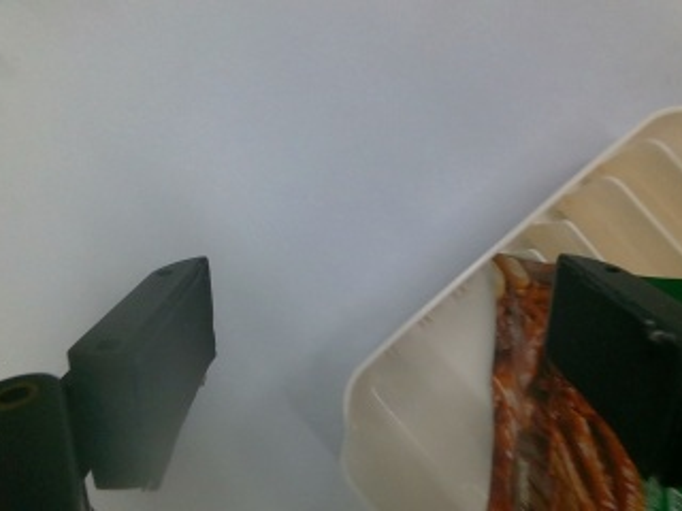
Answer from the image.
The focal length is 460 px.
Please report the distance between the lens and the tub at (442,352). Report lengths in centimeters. 26.5
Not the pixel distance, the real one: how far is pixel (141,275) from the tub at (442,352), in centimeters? 18.4
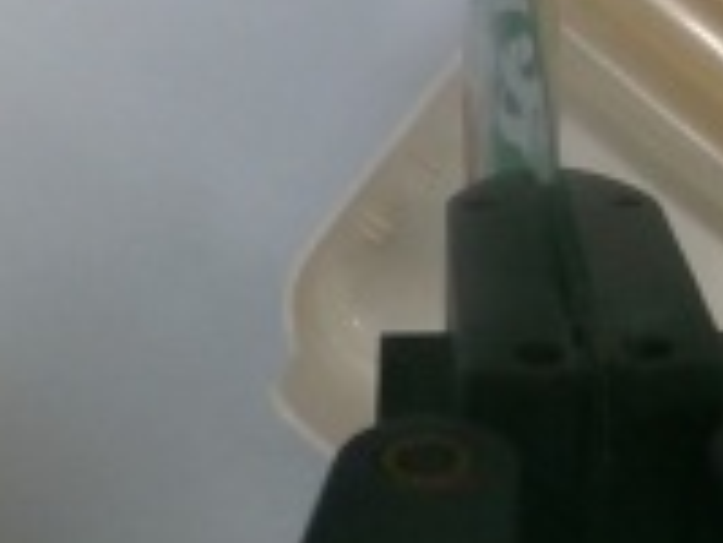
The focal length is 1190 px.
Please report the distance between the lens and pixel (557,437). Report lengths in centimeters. 8.3
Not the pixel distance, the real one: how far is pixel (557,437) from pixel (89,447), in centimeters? 33.5
